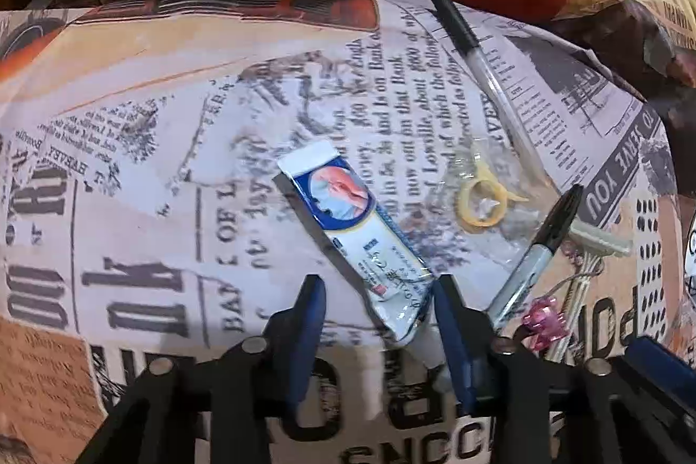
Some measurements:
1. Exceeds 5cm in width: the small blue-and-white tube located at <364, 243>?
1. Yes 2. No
2. No
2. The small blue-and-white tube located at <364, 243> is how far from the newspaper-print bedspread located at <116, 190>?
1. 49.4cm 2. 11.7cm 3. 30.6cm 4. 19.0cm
2. 11.7cm
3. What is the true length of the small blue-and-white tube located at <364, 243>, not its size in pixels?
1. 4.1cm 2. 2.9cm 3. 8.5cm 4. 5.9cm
3. 8.5cm
